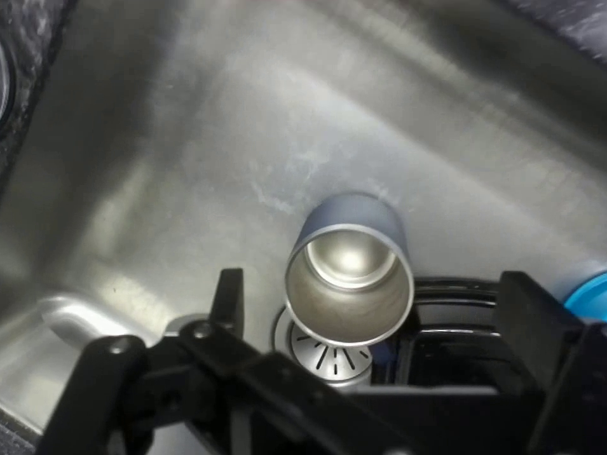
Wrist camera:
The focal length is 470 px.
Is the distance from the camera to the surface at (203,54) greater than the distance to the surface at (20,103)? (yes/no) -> Yes
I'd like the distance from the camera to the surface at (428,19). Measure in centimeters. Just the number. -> 33.7
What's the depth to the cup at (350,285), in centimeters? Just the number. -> 39.1
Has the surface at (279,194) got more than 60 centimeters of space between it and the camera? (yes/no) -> No
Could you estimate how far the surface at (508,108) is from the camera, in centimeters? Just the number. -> 34.4
